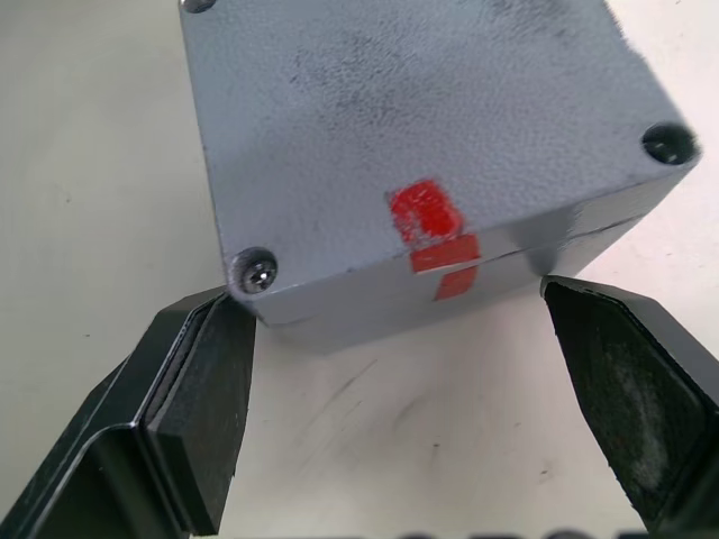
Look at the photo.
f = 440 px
is the lid seen at (417,125) further away than 0.04 metres from cam
Yes or no?
yes
More than 0.039 metres between the camera and the point at (251,329)? Yes or no?
yes
Measure the straight-line distance from the lid seen at (417,125) to the point at (699,233). Roughly is fine. Reply in plain English.
The 3D distance between the lid seen at (417,125) and the point at (699,233) comes to 0.09 metres.
Find the depth of the point at (571,35). Roughly is fine. Reply in plain English.
From the lens, the point at (571,35) is about 0.07 metres away.
Compared with the point at (383,438), is the point at (483,126) closer to the camera? Yes or no?
yes
Which is more close to camera, the point at (699,233) or the point at (409,109)? Reply in plain English.
From the camera's viewpoint, the closer of the point at (699,233) and the point at (409,109) is the point at (409,109).
How far back from the lens is the point at (287,147)? Roughly is fine. Reply in plain English.
The scene depth at the point at (287,147) is 0.08 metres.
What distance is there between the point at (287,147) and the point at (383,438)? Roughly is fine. Reply in plain English.
The distance of the point at (287,147) from the point at (383,438) is about 0.07 metres.
